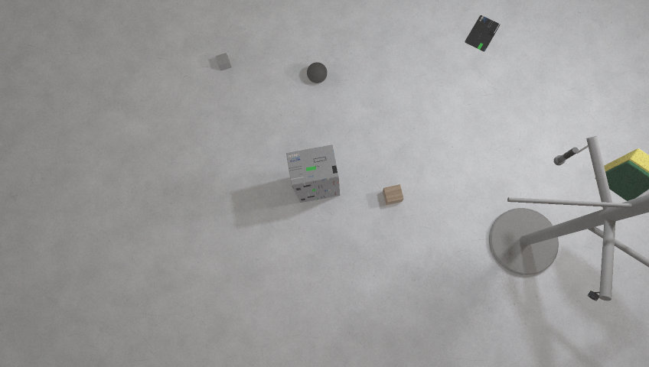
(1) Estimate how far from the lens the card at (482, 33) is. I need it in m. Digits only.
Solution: 1.120
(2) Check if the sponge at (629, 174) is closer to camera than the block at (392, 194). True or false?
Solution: true
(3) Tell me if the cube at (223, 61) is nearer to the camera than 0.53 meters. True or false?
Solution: false
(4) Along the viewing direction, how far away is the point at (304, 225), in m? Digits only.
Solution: 1.030
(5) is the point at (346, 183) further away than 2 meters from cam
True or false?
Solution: false
